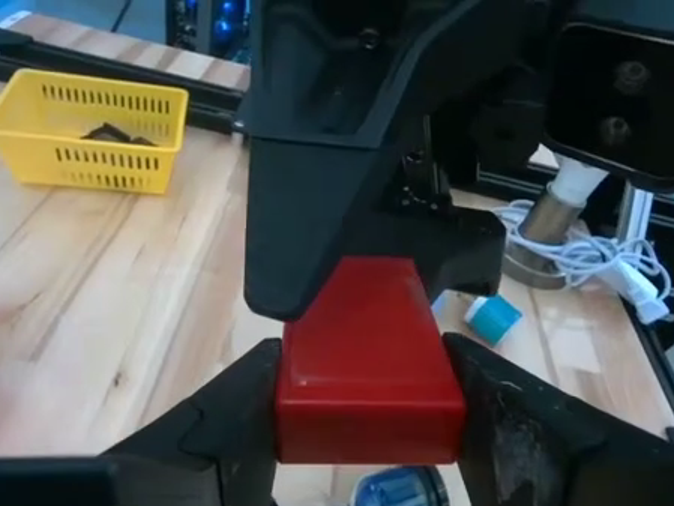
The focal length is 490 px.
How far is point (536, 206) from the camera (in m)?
0.457
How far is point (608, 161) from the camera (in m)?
0.146
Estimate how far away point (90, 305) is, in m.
0.348
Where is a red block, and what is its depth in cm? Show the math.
Pixel: (367, 362)
Edge pixels: (281, 361), (449, 361)
Span in the image = 449 − 281 = 168 px
Physical span ≈ 3.3 cm
Distance = focal length × physical span ÷ span in the image = 490 × 3.3 ÷ 168 = 9.6 cm
